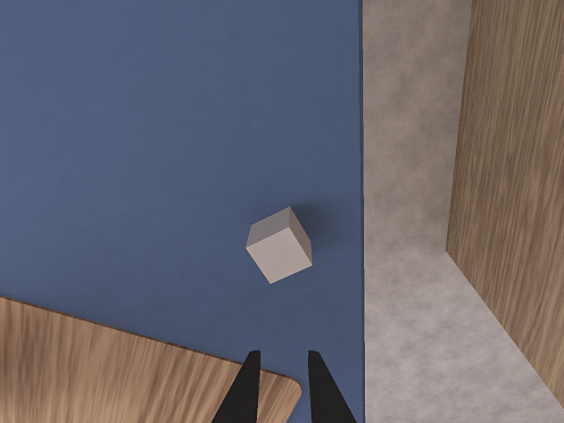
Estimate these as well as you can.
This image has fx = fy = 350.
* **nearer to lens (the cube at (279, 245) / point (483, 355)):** the cube at (279, 245)
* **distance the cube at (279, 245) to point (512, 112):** 0.57m
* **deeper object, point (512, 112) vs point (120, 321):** point (512, 112)
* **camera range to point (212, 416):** 0.23m
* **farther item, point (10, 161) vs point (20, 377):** point (20, 377)
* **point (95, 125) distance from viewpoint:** 0.15m
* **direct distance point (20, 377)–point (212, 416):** 0.13m
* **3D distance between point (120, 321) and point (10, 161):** 0.10m
